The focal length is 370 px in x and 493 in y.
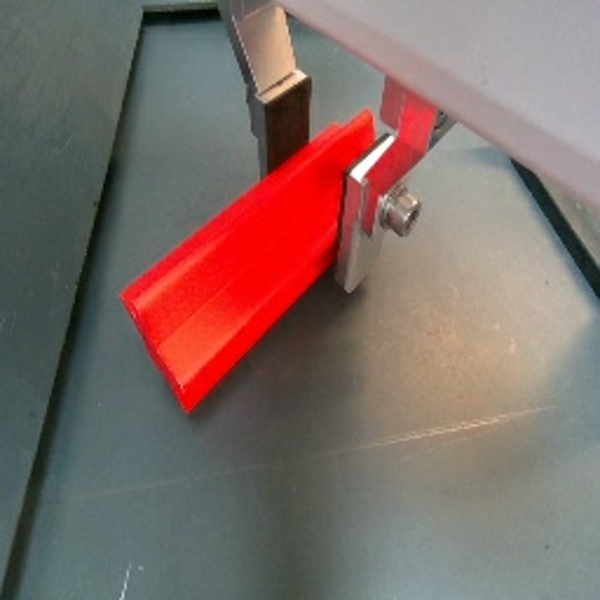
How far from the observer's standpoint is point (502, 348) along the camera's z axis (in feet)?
0.45

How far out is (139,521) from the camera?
0.350ft

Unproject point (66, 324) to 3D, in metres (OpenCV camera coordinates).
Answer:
(-0.080, 0.006, 0.130)

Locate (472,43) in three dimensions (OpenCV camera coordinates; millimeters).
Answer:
(30, -33, 61)

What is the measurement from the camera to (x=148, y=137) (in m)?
0.20

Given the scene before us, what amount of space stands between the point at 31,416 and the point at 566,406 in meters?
0.17

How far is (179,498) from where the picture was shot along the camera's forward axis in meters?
0.11

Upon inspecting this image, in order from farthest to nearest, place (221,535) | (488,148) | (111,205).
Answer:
(488,148) > (111,205) > (221,535)

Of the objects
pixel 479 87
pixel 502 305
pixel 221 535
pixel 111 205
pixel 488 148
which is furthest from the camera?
pixel 488 148

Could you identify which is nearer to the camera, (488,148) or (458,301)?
(458,301)

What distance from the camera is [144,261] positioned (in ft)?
0.51

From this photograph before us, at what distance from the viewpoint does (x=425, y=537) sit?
4.17 inches

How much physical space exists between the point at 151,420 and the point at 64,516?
0.03 metres

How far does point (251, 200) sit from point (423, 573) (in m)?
0.10

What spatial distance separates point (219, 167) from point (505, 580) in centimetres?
16.8

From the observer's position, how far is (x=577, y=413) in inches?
4.93

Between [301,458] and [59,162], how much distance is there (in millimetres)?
133

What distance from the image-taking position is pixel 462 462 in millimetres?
117

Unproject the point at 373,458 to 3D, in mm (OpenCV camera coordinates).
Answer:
(26, 37, 117)

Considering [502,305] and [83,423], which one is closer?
[83,423]

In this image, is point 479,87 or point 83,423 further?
point 83,423

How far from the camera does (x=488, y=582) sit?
10.1cm

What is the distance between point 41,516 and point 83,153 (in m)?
0.12
